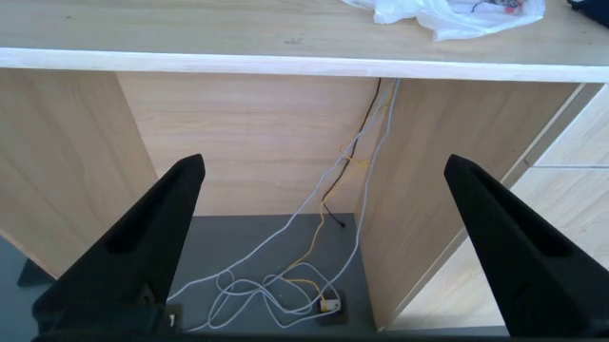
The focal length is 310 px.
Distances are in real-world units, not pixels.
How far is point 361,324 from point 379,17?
103.1 centimetres

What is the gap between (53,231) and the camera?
619mm

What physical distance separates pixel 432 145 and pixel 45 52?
2.200 ft

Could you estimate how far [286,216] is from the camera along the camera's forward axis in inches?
52.96

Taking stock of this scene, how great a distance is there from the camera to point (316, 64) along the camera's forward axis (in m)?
0.29

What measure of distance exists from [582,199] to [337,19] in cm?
46.7

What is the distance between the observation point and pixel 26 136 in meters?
0.55

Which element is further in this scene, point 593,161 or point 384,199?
point 384,199

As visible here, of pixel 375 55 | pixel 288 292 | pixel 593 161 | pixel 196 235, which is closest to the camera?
pixel 375 55

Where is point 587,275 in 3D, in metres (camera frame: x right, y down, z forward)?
(0.069, 0.024, 0.077)

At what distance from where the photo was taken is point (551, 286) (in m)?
0.08

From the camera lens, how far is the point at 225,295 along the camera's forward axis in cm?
113.2

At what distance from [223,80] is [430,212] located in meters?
0.64

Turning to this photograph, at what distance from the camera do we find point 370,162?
3.689 feet

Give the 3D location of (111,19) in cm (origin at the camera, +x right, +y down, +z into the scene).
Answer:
(-20.0, -16.5, 32.5)

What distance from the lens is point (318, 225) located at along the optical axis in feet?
4.33

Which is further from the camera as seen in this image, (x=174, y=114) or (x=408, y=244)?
(x=174, y=114)

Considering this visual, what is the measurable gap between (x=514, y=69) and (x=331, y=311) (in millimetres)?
999

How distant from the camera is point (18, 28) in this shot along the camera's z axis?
0.965 feet

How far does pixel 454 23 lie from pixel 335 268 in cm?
103.5

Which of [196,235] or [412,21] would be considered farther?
[196,235]

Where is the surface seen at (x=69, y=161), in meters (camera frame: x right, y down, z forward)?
(-0.491, -0.035, 0.658)

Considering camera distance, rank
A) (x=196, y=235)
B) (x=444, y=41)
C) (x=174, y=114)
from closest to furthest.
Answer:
(x=444, y=41) < (x=174, y=114) < (x=196, y=235)
